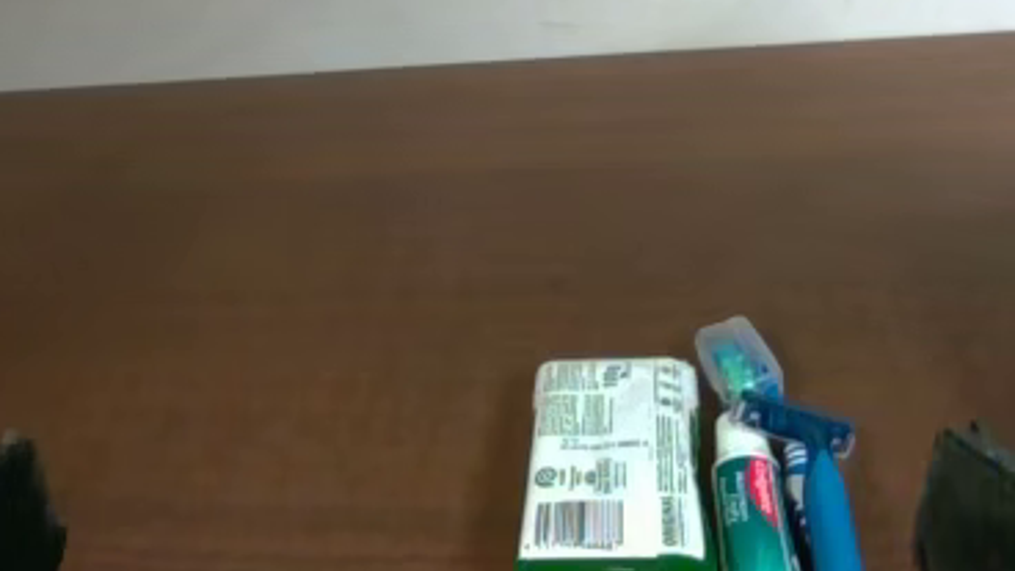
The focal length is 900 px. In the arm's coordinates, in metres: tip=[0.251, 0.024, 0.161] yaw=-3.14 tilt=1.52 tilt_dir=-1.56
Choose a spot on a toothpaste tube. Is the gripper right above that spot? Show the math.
Toothpaste tube: at (751, 561)
Going straight down, the gripper lands: below the image
Offset right in the image ≈ 0.058 m
Offset up in the image ≈ 0.100 m
Image right, in the arm's axes = (cos(yaw), sin(yaw)) = (cos(-3.14), sin(-3.14)) = (-1.000, -0.002)
Image up, in the arm's axes = (-sin(yaw), cos(yaw)) = (0.002, -1.000)
Move = offset right × image right + offset up × image up = 0.058 × (-1.000, -0.002) + 0.100 × (0.002, -1.000) = (-0.058, -0.100) m
Goal = tip + move = (0.251, 0.024) + (-0.058, -0.100) = (0.193, -0.076) m
Length of the move = √((-0.058)² + (-0.100)²) = 0.116 m
Lined up (within 0.02 m)? 0.116 ≥ 0.02, so no
